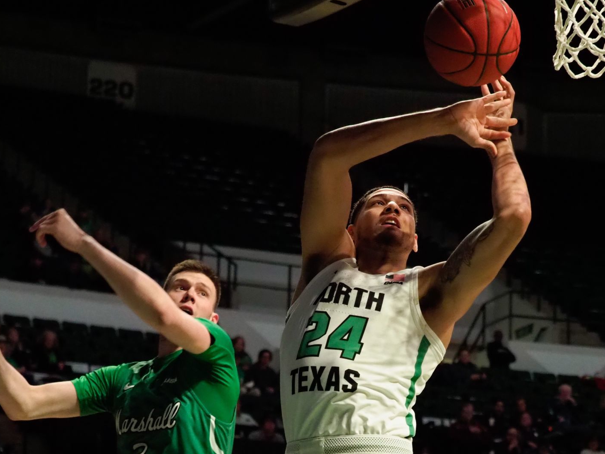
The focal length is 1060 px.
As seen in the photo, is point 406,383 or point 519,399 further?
point 519,399

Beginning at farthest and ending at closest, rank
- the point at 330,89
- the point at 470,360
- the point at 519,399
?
the point at 330,89 > the point at 470,360 > the point at 519,399

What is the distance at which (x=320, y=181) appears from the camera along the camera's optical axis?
11.4ft

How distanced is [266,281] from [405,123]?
13.8 m

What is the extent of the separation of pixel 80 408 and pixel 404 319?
1.38 meters

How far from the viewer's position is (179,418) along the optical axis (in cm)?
363

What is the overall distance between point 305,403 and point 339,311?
1.00ft

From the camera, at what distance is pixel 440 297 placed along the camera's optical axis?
330 centimetres

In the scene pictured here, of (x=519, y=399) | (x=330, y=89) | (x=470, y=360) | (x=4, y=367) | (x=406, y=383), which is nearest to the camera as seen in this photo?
(x=406, y=383)

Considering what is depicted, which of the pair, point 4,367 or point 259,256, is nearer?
point 4,367

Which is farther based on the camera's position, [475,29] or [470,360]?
[470,360]

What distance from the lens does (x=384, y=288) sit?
3.34m

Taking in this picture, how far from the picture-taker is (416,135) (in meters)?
3.28

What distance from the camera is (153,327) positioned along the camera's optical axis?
3.16 meters

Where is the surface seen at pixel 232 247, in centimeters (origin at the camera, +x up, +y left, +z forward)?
(-33, 113, 1696)

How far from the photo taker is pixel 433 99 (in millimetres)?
21820

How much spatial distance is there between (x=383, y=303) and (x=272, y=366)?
1079 cm

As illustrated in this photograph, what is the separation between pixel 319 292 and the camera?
3.41m

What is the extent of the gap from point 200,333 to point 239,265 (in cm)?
1362

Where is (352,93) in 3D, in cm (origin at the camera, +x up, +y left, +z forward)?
(275, -102, 2172)

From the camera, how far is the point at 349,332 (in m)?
3.25

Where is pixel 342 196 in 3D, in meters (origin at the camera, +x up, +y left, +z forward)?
(0.10, -0.13, 3.49)

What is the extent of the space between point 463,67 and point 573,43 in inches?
344
